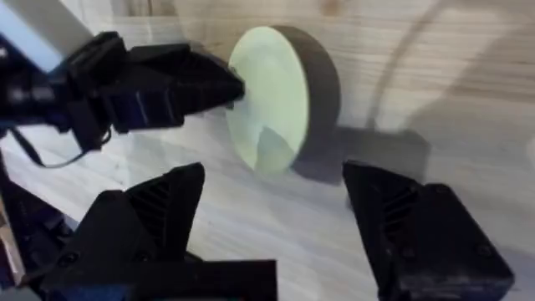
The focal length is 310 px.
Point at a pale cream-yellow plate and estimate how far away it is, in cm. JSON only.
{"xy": [268, 117], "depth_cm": 24.8}
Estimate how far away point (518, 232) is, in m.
0.195
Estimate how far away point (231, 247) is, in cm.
35.5
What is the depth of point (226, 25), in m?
0.271
